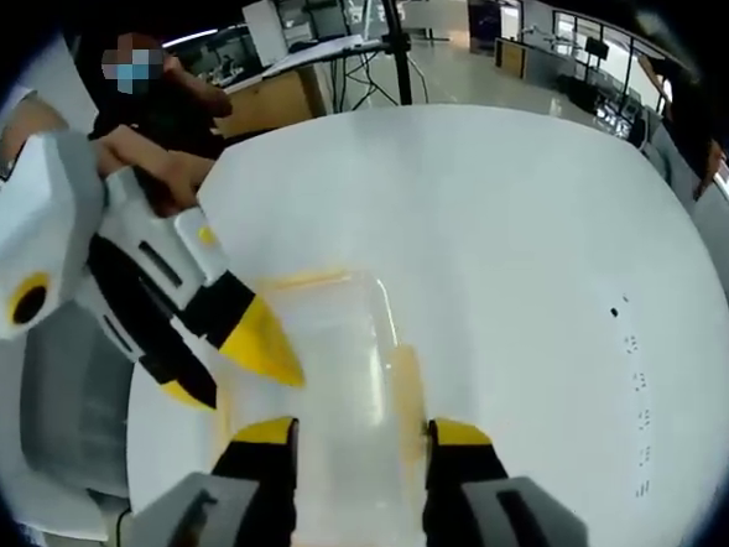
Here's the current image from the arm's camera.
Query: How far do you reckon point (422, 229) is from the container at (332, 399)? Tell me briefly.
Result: Approximately 0.187 m.
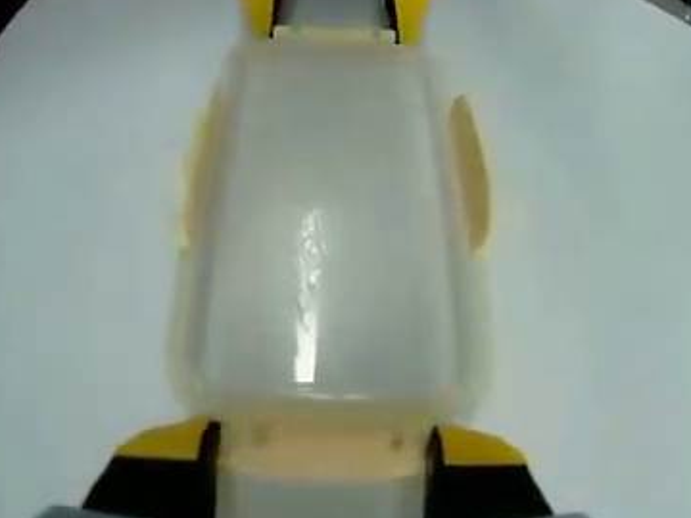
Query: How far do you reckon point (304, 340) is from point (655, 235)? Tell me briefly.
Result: Approximately 0.190 m.
